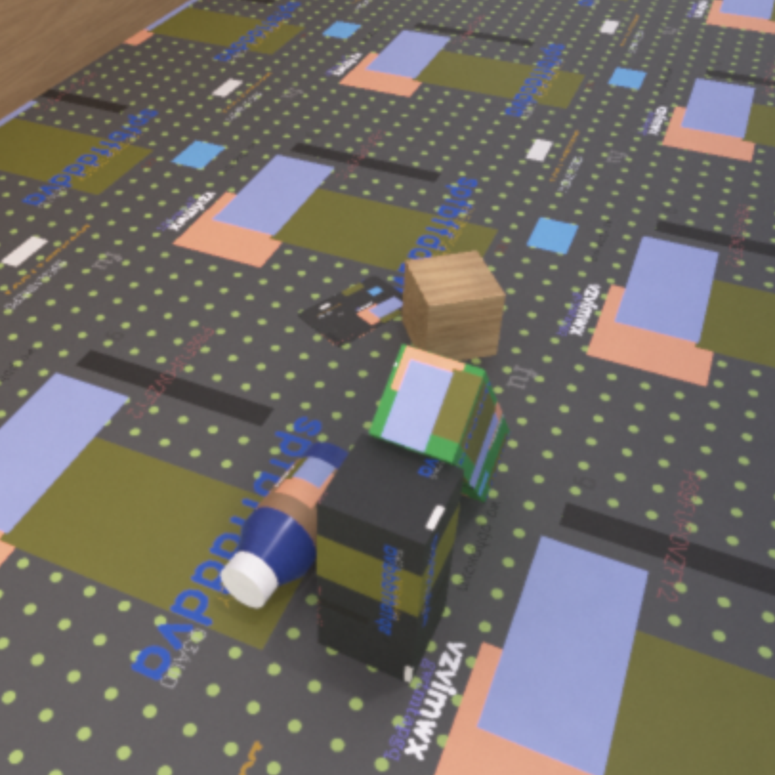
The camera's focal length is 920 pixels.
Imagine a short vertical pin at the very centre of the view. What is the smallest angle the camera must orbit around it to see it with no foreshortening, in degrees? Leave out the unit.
43
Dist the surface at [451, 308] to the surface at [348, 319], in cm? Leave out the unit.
10.4
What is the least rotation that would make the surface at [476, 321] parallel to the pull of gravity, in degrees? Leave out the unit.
0
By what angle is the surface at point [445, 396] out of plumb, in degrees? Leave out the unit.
54
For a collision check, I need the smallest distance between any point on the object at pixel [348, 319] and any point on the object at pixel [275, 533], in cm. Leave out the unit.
14.1
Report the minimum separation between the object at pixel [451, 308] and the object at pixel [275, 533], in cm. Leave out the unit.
14.3
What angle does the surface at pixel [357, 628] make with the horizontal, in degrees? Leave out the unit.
90
